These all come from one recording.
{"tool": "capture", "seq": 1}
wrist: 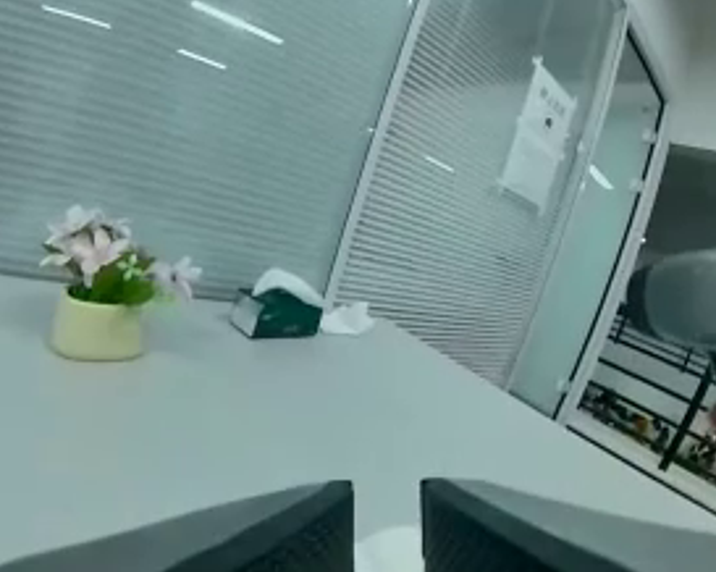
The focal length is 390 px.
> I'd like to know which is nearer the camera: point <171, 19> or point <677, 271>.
Point <677, 271>.
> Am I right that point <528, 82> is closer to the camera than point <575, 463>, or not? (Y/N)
N.
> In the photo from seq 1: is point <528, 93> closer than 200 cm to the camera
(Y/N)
Y.
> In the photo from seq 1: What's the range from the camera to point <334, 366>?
Approx. 67.2 cm.
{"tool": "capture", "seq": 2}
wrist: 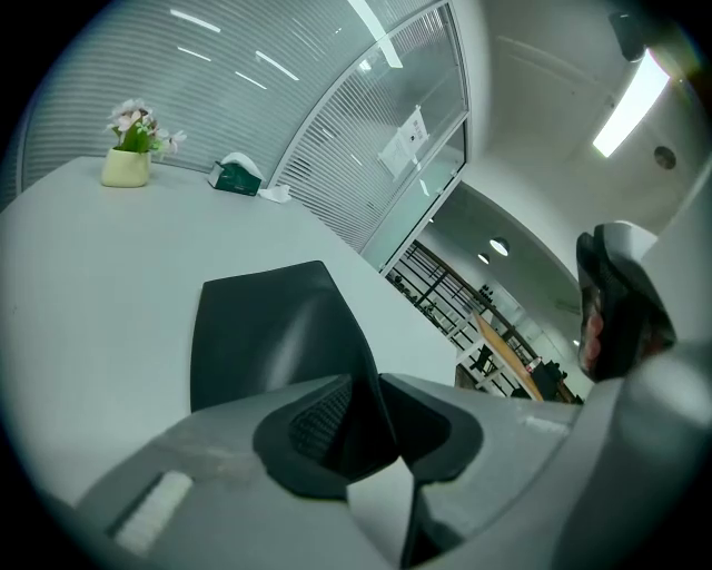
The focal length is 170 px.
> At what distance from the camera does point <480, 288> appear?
Approx. 452.9 cm.
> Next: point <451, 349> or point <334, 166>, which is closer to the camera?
Point <451, 349>.
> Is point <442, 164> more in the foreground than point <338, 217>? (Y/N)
N.
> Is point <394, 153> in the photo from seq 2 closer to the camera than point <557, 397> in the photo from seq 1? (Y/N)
Y.
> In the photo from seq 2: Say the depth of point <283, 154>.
Approx. 57.8 cm.
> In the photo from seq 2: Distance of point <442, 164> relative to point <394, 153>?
Approx. 90.1 cm.
